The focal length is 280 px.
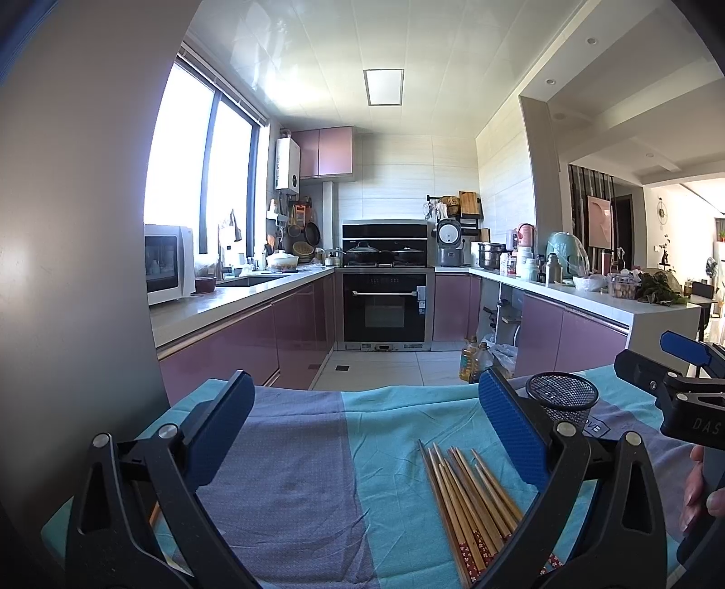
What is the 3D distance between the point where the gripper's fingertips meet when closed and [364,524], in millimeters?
170

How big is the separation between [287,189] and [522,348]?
2.311 m

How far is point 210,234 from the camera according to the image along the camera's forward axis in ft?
5.409

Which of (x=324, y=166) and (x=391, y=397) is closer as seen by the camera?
(x=391, y=397)

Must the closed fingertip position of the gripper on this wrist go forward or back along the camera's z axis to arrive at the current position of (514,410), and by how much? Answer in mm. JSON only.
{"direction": "back", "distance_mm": 53}

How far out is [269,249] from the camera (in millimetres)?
2237

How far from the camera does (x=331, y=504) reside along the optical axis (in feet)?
0.660

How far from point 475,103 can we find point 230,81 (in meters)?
1.974

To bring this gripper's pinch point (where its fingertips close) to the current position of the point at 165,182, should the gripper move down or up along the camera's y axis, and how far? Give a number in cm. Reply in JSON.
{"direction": "up", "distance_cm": 62.3}

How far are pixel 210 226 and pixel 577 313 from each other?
6.864 ft

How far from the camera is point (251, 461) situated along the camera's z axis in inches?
9.75

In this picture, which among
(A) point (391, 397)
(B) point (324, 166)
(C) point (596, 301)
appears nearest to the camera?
(A) point (391, 397)

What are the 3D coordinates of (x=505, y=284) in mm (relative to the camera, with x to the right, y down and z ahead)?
(923, -55, 1680)

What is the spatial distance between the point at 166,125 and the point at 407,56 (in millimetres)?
1530

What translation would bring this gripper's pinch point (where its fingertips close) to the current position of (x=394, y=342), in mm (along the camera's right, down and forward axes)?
(271, 419, 2396)

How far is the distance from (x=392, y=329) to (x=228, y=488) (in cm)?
234.8

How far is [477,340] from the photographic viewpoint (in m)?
2.152

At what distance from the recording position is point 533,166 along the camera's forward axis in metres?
1.566

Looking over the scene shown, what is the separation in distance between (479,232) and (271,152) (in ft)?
7.338

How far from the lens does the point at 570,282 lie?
124.8 cm

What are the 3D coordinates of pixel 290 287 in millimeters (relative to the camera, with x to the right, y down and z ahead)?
(-370, -31, 1354)

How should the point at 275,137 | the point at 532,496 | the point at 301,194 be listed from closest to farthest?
the point at 532,496 < the point at 275,137 < the point at 301,194

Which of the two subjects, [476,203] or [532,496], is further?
[476,203]

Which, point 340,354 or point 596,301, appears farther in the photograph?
point 340,354

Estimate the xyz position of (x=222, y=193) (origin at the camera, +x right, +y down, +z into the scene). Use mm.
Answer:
(-1052, -731, 1771)

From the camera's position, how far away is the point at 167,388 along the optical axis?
47.0 centimetres

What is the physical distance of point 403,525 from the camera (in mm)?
175
